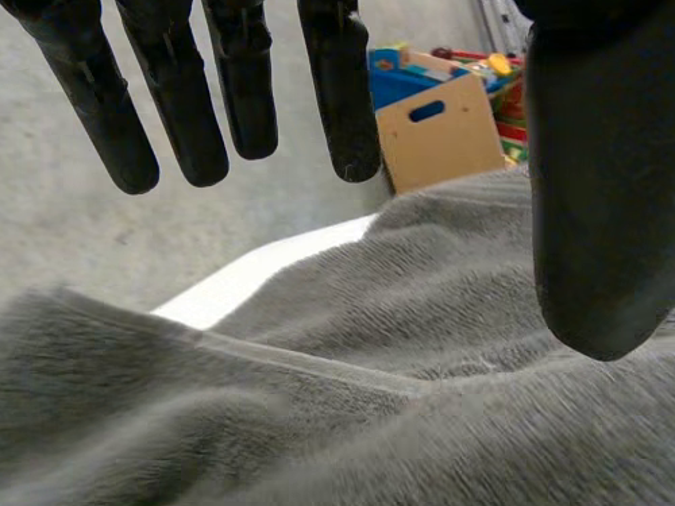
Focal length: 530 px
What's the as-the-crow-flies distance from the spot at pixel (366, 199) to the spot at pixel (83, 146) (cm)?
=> Approximately 71.8 cm
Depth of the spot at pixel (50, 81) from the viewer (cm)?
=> Approximately 67.2 cm
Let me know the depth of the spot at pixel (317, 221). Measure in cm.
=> Approximately 109.7 cm
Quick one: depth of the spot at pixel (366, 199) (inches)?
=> Approximately 50.6 in
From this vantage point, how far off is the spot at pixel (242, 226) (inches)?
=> Approximately 35.7 in
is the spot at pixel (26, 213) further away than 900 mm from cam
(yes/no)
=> No
